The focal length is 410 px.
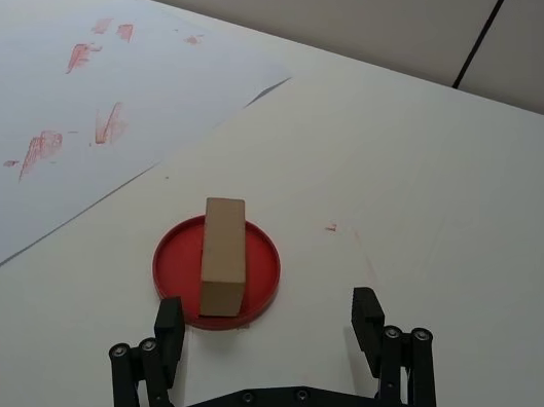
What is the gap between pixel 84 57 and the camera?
33.0 centimetres

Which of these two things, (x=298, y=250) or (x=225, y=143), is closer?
(x=298, y=250)

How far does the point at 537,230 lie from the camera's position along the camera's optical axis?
27.9 centimetres

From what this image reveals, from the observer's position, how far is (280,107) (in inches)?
12.84

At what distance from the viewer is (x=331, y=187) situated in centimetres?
27.4

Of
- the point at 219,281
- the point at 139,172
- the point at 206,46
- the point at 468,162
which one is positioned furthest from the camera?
the point at 206,46

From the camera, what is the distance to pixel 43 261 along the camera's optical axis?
7.97 inches

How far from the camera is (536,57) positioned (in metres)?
0.372

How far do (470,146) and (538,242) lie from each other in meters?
0.096

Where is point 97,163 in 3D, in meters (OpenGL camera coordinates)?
(-0.112, 0.025, -0.254)

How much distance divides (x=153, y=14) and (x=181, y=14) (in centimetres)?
2.8

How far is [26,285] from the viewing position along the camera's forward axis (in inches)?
7.57

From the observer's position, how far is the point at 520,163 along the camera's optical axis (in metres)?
0.328

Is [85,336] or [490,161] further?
[490,161]

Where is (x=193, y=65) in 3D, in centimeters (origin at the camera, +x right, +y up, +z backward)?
(-6.8, 12.0, -34.6)

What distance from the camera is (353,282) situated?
0.225m

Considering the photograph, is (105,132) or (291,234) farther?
(105,132)

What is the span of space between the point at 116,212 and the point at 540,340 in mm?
244

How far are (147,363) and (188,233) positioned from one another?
0.285 feet

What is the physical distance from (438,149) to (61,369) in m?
0.293

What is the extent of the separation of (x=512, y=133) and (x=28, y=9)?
45.4 cm

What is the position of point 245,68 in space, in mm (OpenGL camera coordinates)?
(-24, 120, -356)

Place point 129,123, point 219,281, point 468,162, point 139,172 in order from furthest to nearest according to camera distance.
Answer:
point 468,162, point 129,123, point 139,172, point 219,281
